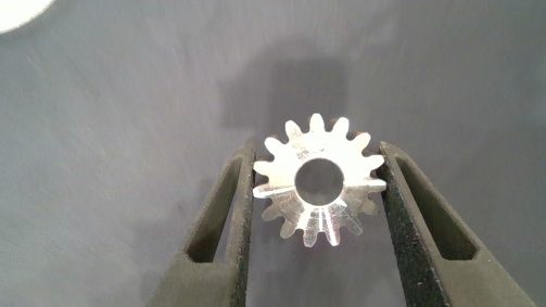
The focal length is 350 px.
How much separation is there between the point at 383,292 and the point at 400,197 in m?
0.12

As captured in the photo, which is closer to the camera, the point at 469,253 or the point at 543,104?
the point at 469,253

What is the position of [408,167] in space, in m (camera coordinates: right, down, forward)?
(0.040, 0.004, 0.102)

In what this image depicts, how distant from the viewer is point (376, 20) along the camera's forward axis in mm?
163

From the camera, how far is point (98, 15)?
0.17 metres

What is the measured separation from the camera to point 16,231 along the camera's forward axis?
0.641 ft

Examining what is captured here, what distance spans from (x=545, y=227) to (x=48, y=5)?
0.27 meters

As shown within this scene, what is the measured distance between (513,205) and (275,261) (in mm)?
128

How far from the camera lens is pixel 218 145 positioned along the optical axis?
0.18m

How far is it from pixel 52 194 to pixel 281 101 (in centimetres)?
13.2

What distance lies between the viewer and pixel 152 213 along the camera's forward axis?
0.19m

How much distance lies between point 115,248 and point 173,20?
0.409 ft

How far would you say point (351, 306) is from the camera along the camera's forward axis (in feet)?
0.63

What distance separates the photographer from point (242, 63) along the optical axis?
0.17 metres

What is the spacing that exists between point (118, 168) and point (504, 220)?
0.666 ft

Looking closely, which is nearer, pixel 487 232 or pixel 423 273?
pixel 423 273

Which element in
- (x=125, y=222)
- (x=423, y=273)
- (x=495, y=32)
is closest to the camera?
(x=423, y=273)

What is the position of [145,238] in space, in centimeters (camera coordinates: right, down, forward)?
(-6.9, 4.6, 19.2)

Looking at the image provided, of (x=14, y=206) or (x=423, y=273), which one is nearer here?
(x=423, y=273)

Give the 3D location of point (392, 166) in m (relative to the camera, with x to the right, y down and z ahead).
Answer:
(0.035, 0.004, 0.101)

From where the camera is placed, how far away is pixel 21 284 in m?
0.20

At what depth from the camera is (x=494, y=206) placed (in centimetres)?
17.7

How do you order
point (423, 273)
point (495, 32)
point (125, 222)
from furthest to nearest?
point (125, 222) → point (495, 32) → point (423, 273)
